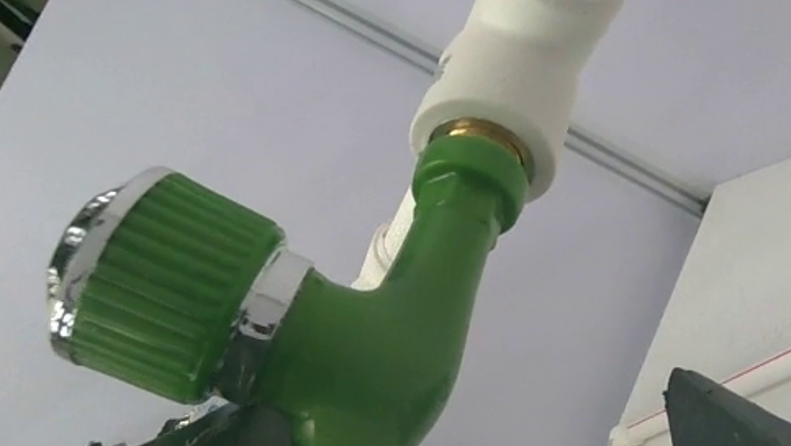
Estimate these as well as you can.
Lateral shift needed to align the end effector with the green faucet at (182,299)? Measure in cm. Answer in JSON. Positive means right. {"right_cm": -5.1}
